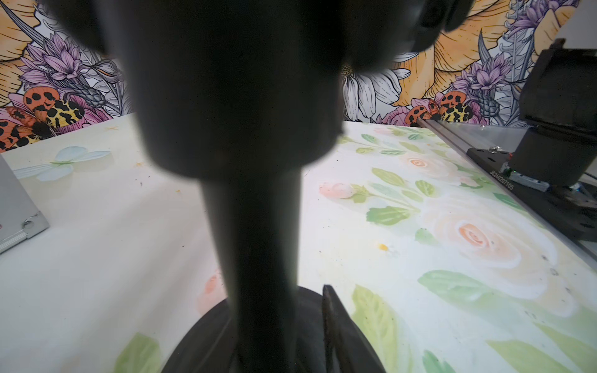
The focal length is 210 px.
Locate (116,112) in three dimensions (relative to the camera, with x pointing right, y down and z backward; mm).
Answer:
(-437, -157, -519)

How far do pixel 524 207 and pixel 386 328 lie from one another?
247 millimetres

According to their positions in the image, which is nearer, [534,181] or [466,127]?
[534,181]

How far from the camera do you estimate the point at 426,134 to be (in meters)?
0.45

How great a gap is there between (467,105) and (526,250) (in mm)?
457

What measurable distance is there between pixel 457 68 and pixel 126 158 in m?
0.69

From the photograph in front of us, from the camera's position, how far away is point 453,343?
0.409ft

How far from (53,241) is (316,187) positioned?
0.25 meters

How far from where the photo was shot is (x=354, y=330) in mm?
69

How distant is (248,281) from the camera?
4.9 cm

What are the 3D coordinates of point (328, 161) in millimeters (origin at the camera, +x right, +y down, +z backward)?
(56, -29, -329)

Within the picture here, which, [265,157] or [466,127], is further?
[466,127]

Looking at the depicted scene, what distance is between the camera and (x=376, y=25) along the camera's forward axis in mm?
32

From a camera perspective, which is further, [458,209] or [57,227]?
[458,209]

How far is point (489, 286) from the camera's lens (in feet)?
0.52

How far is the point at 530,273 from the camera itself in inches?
6.60

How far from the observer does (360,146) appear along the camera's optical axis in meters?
0.39
